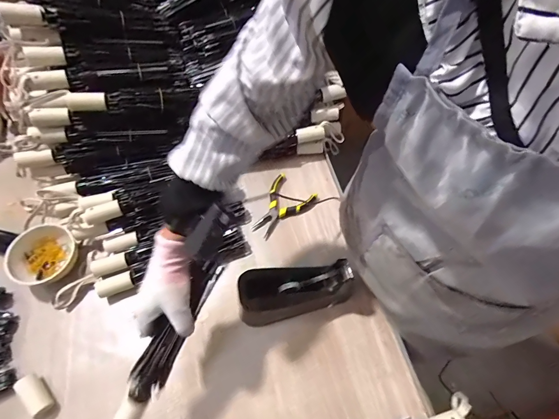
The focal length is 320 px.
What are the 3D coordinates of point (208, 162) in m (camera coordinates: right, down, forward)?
(-0.082, -0.054, 0.367)

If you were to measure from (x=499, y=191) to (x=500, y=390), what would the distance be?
1.371 meters

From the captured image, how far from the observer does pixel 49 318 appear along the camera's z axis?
0.596 metres

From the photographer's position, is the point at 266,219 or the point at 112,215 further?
the point at 266,219

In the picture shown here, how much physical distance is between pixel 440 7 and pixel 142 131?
1.953ft

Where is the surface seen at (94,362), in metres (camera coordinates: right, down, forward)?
(-0.317, 0.262, 0.545)

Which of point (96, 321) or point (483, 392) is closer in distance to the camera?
point (96, 321)

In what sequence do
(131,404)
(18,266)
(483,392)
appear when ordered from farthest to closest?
(483,392), (18,266), (131,404)

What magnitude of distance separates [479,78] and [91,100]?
2.057 feet

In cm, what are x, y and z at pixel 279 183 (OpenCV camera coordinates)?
(0.0, -5.9, 70.9)

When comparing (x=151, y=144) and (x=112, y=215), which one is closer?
(x=112, y=215)

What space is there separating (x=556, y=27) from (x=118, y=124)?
2.139 feet

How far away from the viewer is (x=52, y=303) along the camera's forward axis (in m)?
0.583

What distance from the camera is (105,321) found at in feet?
1.886

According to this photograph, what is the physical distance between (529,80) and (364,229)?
0.892 feet

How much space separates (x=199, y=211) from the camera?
1.266 feet

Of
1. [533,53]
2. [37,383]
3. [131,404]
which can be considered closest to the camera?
[533,53]

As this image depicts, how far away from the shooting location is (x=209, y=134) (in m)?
0.358

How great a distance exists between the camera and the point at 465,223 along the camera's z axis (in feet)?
0.703

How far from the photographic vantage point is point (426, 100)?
0.195 meters

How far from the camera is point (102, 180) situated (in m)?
0.655

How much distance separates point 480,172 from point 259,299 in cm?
39.1

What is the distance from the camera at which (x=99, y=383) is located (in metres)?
0.533
